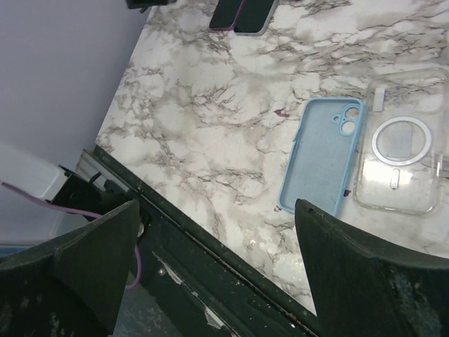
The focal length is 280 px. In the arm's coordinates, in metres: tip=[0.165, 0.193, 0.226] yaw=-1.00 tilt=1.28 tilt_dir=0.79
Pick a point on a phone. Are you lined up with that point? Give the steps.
Phone: pixel (256, 13)
Going straight down, the gripper lands at: (337, 236)
Error right in the image ≈ -0.074 m
Error up in the image ≈ 0.373 m
Image right, in the arm's axes = (cos(yaw), sin(yaw)) = (cos(-1.00), sin(-1.00)) = (0.540, -0.841)
Image up, in the arm's axes = (-sin(yaw), cos(yaw)) = (0.841, 0.540)
Move = error right × image right + error up × image up = -0.074 × (0.540, -0.841) + 0.373 × (0.841, 0.540) = (0.274, 0.264) m
Goal = tip + move = (0.165, 0.193) + (0.274, 0.264) = (0.439, 0.457) m
Distance to move = √(0.274² + 0.264²) = 0.380 m
Lined up (within 0.02 m)? 0.380 ≥ 0.02, so no
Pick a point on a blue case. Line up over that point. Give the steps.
Blue case: pixel (325, 142)
Going straight down, the gripper lands at: (337, 236)
Error right in the image ≈ 0.002 m
Error up in the image ≈ 0.115 m
Image right, in the arm's axes = (cos(yaw), sin(yaw)) = (cos(-1.00), sin(-1.00)) = (0.540, -0.841)
Image up, in the arm's axes = (-sin(yaw), cos(yaw)) = (0.841, 0.540)
Move = error right × image right + error up × image up = 0.002 × (0.540, -0.841) + 0.115 × (0.841, 0.540) = (0.098, 0.060) m
Goal = tip + move = (0.165, 0.193) + (0.098, 0.060) = (0.263, 0.253) m
Distance to move = √(0.098² + 0.060²) = 0.115 m
Lined up already (within 0.02 m)? 0.115 ≥ 0.02, so no
